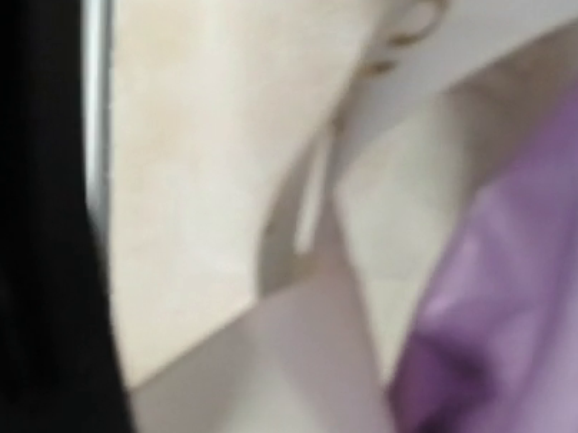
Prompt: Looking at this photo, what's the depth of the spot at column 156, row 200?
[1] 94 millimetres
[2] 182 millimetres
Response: [2] 182 millimetres

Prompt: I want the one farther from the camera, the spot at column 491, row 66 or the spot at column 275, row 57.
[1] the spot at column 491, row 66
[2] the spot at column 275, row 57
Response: [2] the spot at column 275, row 57

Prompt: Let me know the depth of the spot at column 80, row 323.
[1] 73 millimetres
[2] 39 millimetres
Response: [1] 73 millimetres

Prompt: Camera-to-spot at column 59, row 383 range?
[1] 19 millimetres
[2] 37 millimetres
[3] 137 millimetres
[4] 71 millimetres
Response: [4] 71 millimetres

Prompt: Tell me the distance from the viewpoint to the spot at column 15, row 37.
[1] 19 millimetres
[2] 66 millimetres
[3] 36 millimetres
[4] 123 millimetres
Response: [2] 66 millimetres

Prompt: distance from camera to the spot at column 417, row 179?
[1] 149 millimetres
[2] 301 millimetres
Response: [1] 149 millimetres

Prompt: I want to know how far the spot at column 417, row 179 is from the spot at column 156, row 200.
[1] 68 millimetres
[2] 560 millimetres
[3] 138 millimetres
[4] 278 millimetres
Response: [1] 68 millimetres

